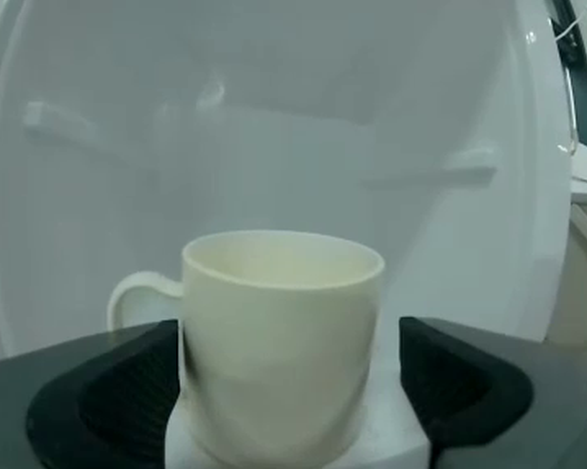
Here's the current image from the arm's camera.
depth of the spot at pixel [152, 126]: 8 in
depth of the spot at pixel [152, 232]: 8 in
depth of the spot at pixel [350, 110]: 8 in
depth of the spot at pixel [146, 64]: 7 in
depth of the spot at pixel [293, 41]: 7 in
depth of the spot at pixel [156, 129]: 8 in
